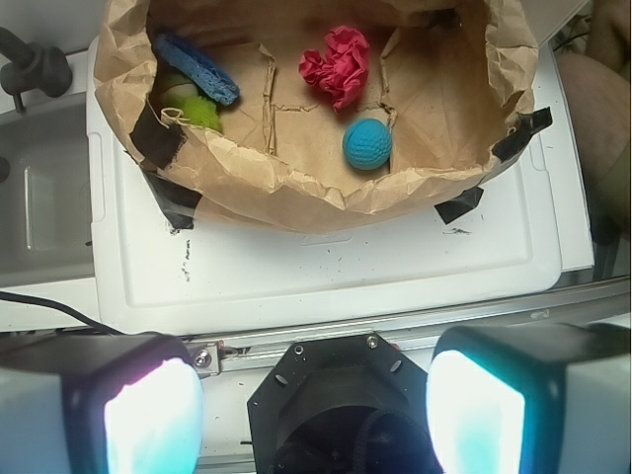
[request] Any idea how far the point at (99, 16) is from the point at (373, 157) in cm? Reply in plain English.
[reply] Best guess: 28.2 centimetres.
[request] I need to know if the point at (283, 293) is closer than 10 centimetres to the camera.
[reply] no
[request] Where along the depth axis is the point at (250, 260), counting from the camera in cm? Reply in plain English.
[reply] It's about 27.9 centimetres away.
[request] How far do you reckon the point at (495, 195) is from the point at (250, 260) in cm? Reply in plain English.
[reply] Around 22.1 centimetres.
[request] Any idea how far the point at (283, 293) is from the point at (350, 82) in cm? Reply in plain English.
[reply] That's roughly 17.6 centimetres.
